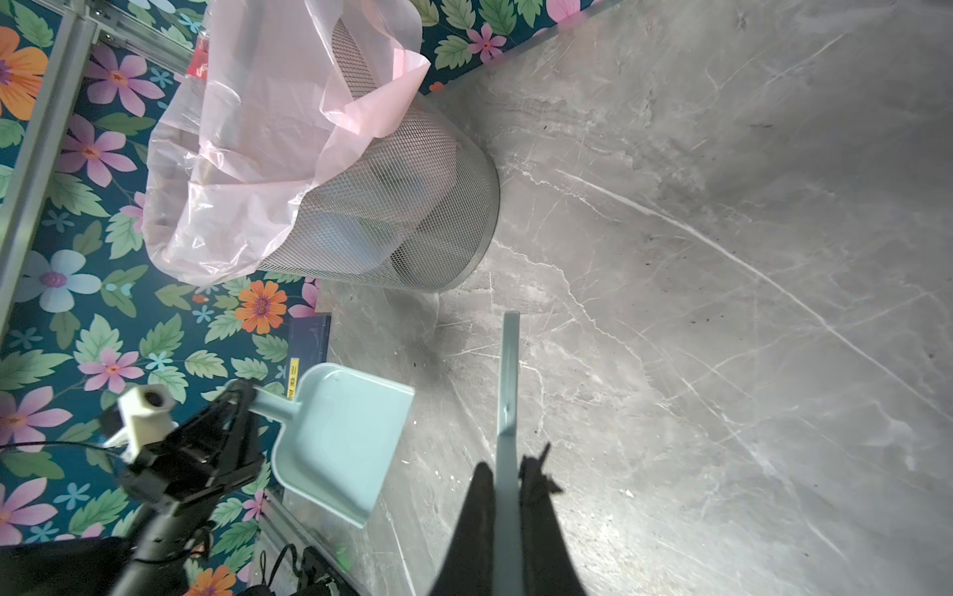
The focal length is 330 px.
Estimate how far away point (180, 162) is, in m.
0.352
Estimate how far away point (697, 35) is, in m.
0.314
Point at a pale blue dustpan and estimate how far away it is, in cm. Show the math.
Location: (345, 414)
Opposite edges: (250, 407), (391, 459)
Apparent size = √((391 - 250)² + (459 - 407)²) = 150 px
Real size ≈ 15.6 cm
Depth = focal length · real size / apparent size = 330 · 15.6 / 150 = 34.3 cm
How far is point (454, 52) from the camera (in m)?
0.511
